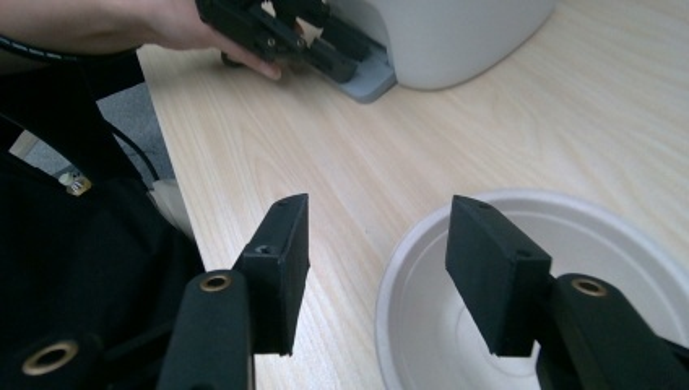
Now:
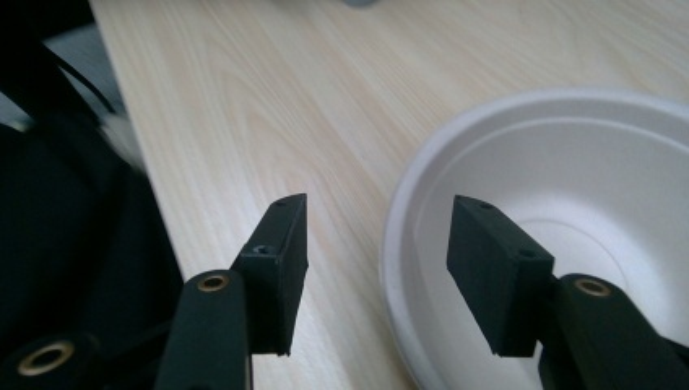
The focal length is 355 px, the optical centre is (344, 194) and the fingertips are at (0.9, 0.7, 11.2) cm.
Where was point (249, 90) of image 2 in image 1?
[276, 173]
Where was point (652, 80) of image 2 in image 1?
[596, 169]
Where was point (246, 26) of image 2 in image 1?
[274, 120]
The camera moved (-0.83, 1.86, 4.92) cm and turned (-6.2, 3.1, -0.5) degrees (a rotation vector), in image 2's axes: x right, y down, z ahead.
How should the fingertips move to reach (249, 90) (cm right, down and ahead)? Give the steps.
In image 1: (276, 173)
Lens distortion: small
Without the rotation = (276, 173) rotated by (6.2, -3.1, 0.5) degrees = (255, 133)
Disparity in y = 133 - 90 = 43 px
Pixels from centre = 133 - 194 = -61 px
Depth = (focal length * move down - pixels from centre * move ahead) / disparity = (355 * 1.86 - (-61) * 4.92) / 43 = (660.3 - (-300.12)) / 43 = 960.42 / 43 = 22.3 cm
Right of the camera = (x - centre x) * depth / focal length = (249 - 344) * 22.3 / 355 = -6.0 cm
Down from the camera = (y - centre y) * depth / focal length = (90 - 194) * 22.3 / 355 = -6.5 cm
Offset = (right, down, depth) - fingertips = (-6.0, -6.5, 22.3) - (0.9, 0.7, 11.2) = (-6.9, -7.2, 11.1) cm
Is that point where the fingertips would close? no
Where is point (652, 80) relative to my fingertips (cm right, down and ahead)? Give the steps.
In image 1: (596, 169)
Lens distortion: small
Without the rotation = (596, 169) rotated by (6.2, -3.1, 0.5) degrees = (572, 134)
Disparity in x = 572 - 652 = -80 px
Pixels from centre = 572 - 344 = 228 px
Depth = (focal length * move right - pixels from centre * move ahead) / disparity = (355 * (-0.83) - 228 * 4.92) / (-80) = (-294.65 - 1121.76) / (-80) = -1416.41 / (-80) = 17.7 cm
Right of the camera ≈ 15.5 cm
Down from the camera ≈ -5.8 cm
Offset = (right, down, depth) - fingertips = (15.5, -5.8, 17.7) - (0.9, 0.7, 11.2) = (14.6, -6.5, 6.5) cm
Is that point where the fingertips would close? no
